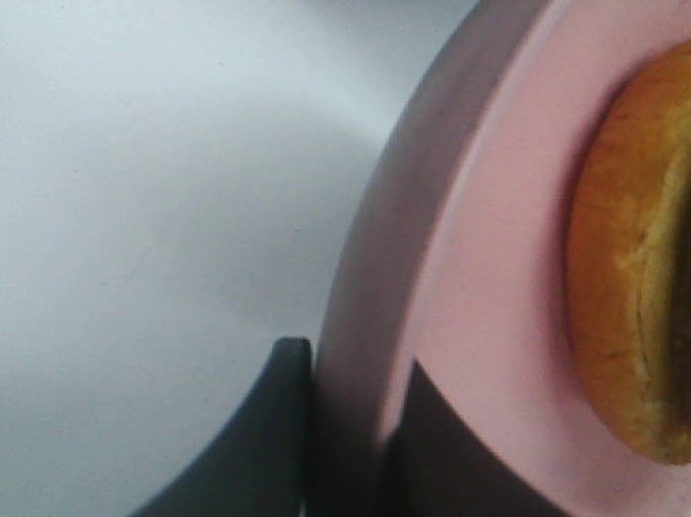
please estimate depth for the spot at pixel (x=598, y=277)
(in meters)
The camera is 0.142 meters from the spot at pixel (x=598, y=277).

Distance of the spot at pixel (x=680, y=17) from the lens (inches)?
5.8 inches from the camera.

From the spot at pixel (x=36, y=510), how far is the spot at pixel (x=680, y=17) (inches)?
Straight line: 10.1 inches.

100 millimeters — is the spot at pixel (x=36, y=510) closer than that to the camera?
no

